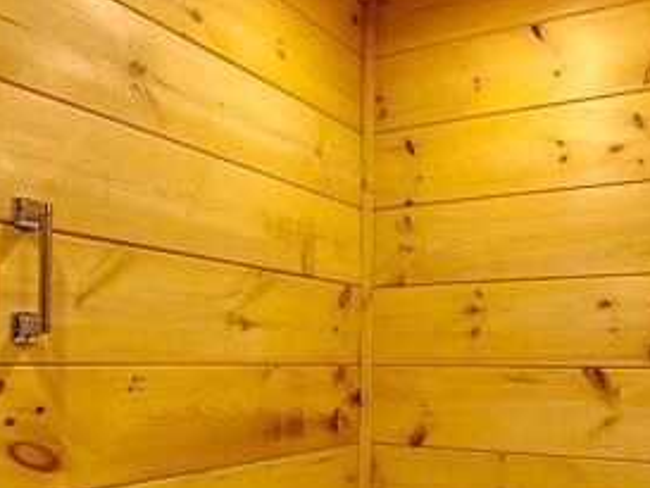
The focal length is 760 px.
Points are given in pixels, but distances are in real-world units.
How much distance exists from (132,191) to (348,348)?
91cm

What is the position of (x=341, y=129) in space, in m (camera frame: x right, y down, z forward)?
(0.05, -0.33, 2.30)

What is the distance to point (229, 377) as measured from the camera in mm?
1763

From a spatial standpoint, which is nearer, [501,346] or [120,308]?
[120,308]

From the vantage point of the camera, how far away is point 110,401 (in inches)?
57.5

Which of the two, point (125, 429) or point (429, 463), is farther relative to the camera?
point (429, 463)

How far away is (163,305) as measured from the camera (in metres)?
1.60

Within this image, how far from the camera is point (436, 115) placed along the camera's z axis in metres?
2.29

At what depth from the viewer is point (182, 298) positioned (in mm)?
1651

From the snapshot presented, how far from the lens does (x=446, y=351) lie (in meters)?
2.15

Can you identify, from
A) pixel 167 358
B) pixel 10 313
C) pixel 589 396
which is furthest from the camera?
pixel 589 396

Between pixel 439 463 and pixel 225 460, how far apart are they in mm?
698

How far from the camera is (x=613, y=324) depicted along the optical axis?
1910mm

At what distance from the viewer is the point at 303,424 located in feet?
6.55

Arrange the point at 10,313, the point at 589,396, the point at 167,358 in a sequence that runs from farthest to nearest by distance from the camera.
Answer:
the point at 589,396
the point at 167,358
the point at 10,313

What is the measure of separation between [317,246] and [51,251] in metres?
0.90

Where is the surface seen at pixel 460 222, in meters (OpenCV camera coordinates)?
(0.39, -0.05, 2.18)

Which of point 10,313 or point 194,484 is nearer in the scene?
point 10,313

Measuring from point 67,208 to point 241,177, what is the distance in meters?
0.54

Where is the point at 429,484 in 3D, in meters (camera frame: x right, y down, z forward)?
(0.31, 0.70, 2.12)

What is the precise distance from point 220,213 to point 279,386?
0.48m

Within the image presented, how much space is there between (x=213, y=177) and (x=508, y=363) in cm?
94

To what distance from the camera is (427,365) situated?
2179mm
